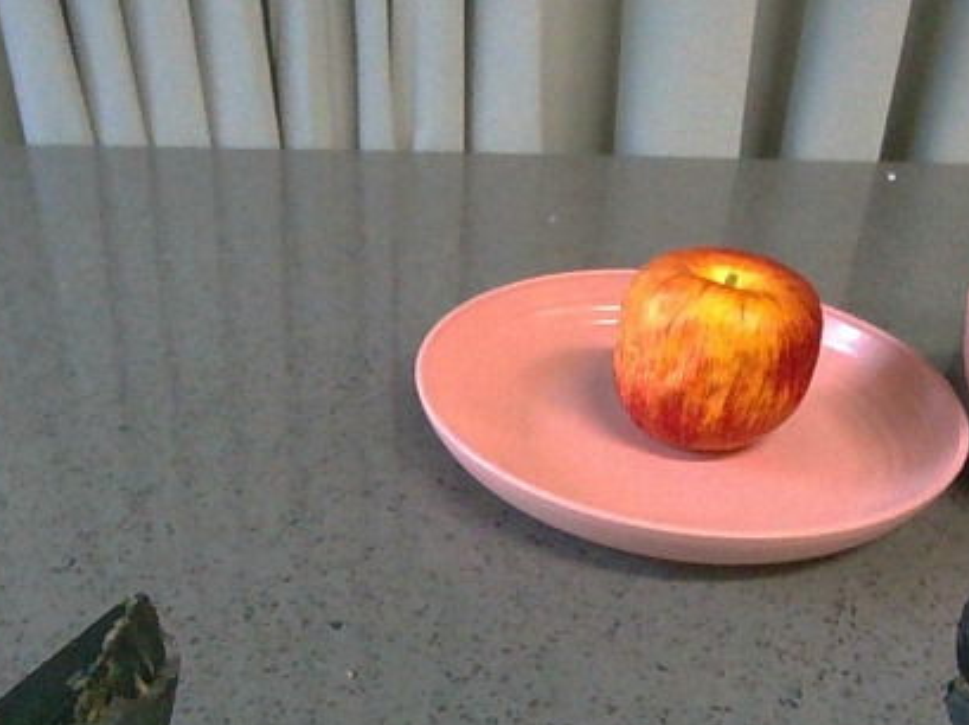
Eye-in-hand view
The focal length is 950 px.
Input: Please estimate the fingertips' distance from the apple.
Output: 214 mm
